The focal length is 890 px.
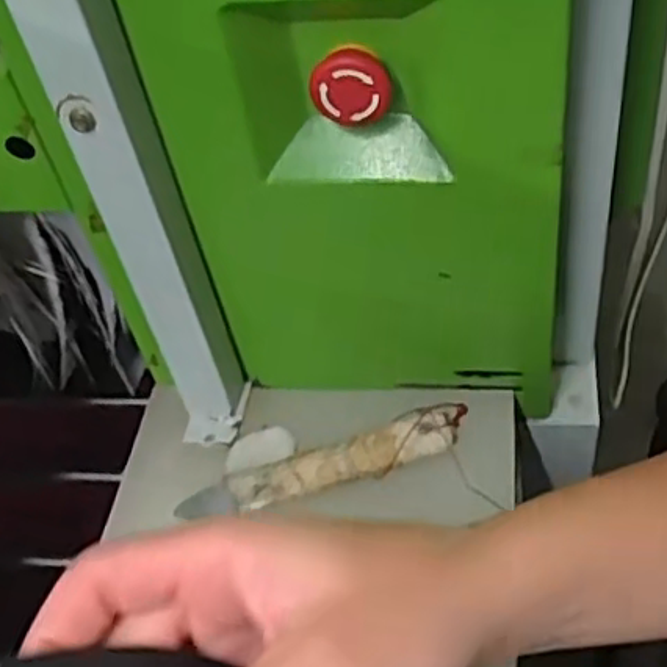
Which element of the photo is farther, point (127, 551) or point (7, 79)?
point (7, 79)

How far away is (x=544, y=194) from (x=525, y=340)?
0.147m

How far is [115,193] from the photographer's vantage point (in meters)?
0.437

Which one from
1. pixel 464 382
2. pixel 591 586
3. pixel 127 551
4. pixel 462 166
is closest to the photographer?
pixel 127 551

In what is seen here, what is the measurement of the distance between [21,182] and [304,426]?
0.735ft

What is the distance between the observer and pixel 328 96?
414 millimetres

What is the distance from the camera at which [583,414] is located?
57.5 cm

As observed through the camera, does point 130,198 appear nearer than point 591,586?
No

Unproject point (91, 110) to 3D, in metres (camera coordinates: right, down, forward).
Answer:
(-0.106, -0.099, 0.398)

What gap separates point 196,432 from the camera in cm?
56.6

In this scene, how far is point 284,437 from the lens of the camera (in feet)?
1.821

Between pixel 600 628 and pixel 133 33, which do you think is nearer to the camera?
pixel 600 628

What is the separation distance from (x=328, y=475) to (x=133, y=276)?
0.518 ft

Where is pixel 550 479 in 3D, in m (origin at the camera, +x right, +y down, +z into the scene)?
(0.146, 0.098, 0.595)

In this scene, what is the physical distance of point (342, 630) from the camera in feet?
0.849

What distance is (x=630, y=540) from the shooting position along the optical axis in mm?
323

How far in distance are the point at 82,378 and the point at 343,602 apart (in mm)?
419

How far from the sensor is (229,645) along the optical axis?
0.303 metres

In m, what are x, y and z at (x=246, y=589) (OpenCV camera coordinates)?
(-0.026, 0.078, 0.276)

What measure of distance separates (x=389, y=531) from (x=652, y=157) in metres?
0.439

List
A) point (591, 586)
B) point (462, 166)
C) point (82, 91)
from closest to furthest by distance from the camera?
point (591, 586) < point (82, 91) < point (462, 166)

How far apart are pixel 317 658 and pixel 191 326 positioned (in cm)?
29.1

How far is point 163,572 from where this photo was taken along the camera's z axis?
0.282 metres
